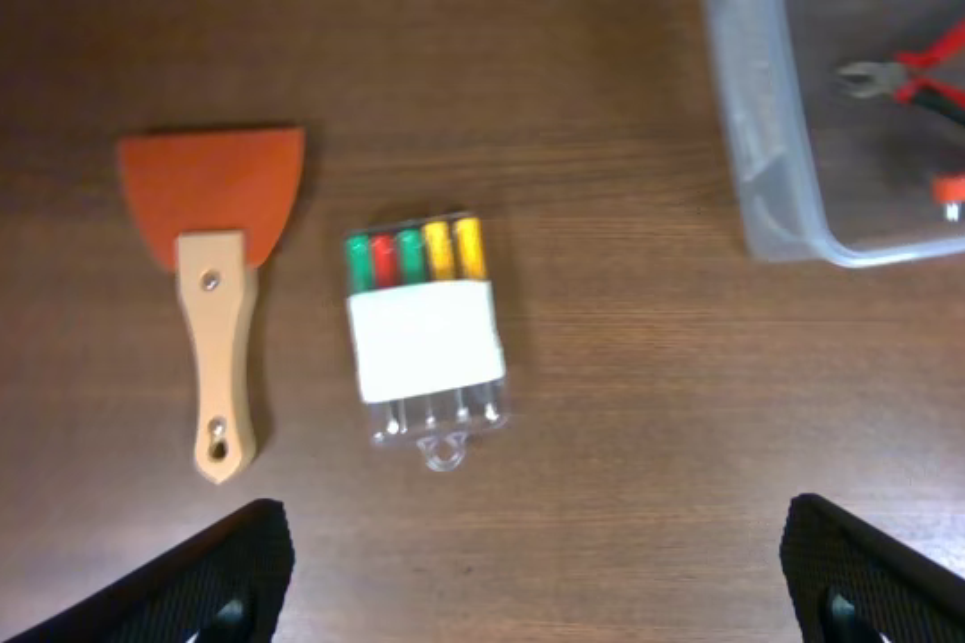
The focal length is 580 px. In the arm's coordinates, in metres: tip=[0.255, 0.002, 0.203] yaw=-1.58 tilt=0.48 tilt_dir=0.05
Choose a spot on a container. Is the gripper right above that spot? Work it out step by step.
Container: pixel (844, 158)
Going straight down, the gripper lands at: (550, 397)
Offset right in the picture ≈ 0.156 m
Offset up in the picture ≈ 0.128 m
Picture right, in the arm's axes = (cos(yaw), sin(yaw)) = (cos(-1.58), sin(-1.58)) = (-0.009, -1.000)
Picture up, in the arm's axes = (-sin(yaw), cos(yaw)) = (1.000, -0.009)
Move = offset right × picture right + offset up × picture up = 0.156 × (-0.009, -1.000) + 0.128 × (1.000, -0.009) = (0.127, -0.157) m
Target = tip + move = (0.255, 0.002) + (0.127, -0.157) = (0.382, -0.155) m
Length of the move = √(0.127² + (-0.157)²) = 0.202 m
Lined up (within 0.02 m)? 0.202 ≥ 0.02, so no
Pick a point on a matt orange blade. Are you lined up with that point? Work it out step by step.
Matt orange blade: pixel (211, 181)
Going straight down, the gripper lands at: (550, 397)
Offset right in the picture ≈ -0.176 m
Offset up in the picture ≈ 0.111 m
Picture right, in the arm's axes = (cos(yaw), sin(yaw)) = (cos(-1.58), sin(-1.58)) = (-0.009, -1.000)
Picture up, in the arm's axes = (-sin(yaw), cos(yaw)) = (1.000, -0.009)
Move = offset right × picture right + offset up × picture up = -0.176 × (-0.009, -1.000) + 0.111 × (1.000, -0.009) = (0.113, 0.175) m
Target = tip + move = (0.255, 0.002) + (0.113, 0.175) = (0.368, 0.177) m
Length of the move = √(0.113² + 0.175²) = 0.208 m
Lined up (within 0.02 m)? 0.208 ≥ 0.02, so no
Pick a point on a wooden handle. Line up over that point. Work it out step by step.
Wooden handle: pixel (215, 275)
Going straight down, the gripper lands at: (550, 397)
Offset right in the picture ≈ -0.174 m
Offset up in the picture ≈ 0.062 m
Picture right, in the arm's axes = (cos(yaw), sin(yaw)) = (cos(-1.58), sin(-1.58)) = (-0.009, -1.000)
Picture up, in the arm's axes = (-sin(yaw), cos(yaw)) = (1.000, -0.009)
Move = offset right × picture right + offset up × picture up = -0.174 × (-0.009, -1.000) + 0.062 × (1.000, -0.009) = (0.064, 0.173) m
Target = tip + move = (0.255, 0.002) + (0.064, 0.173) = (0.319, 0.175) m
Length of the move = √(0.064² + 0.173²) = 0.184 m
Lined up before moving (within 0.02 m)? 0.184 ≥ 0.02, so no
